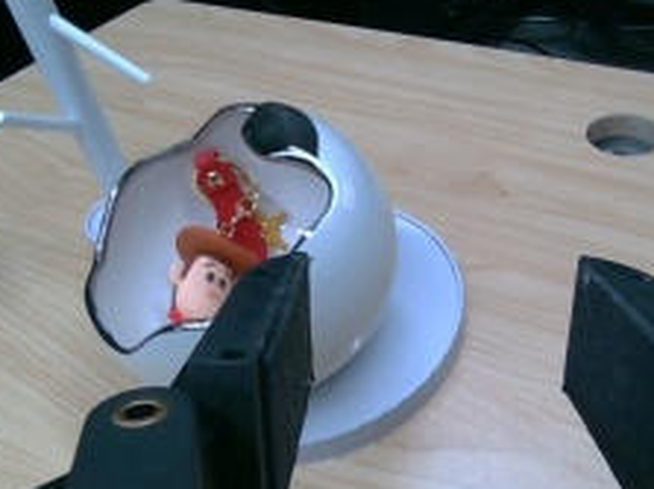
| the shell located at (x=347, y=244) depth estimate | 23.1 centimetres |
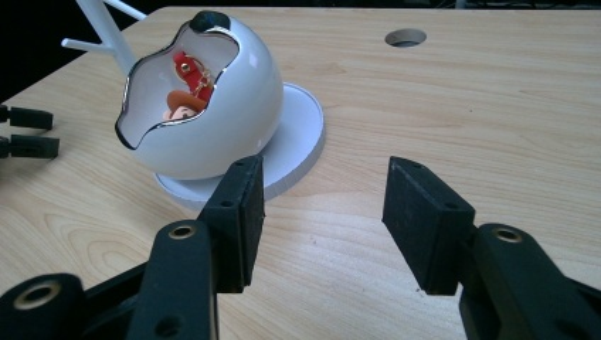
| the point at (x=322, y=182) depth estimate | 25.1 centimetres |
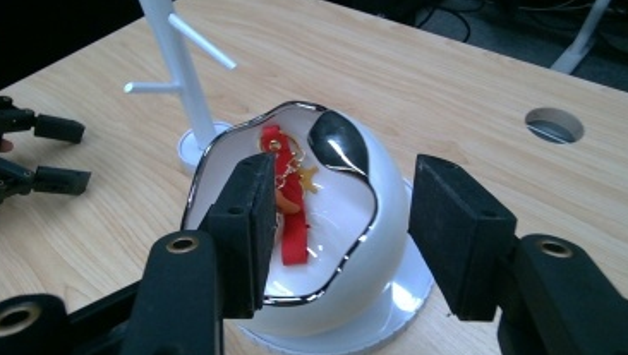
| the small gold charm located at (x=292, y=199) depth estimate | 26.0 centimetres |
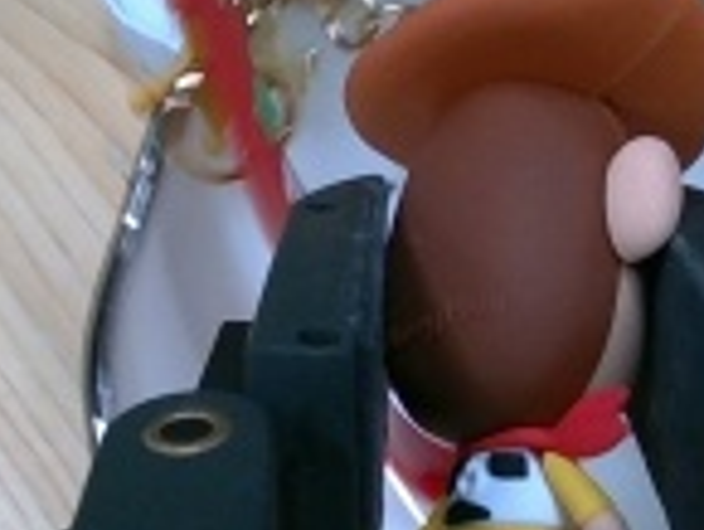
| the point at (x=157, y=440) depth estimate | 7.2 centimetres |
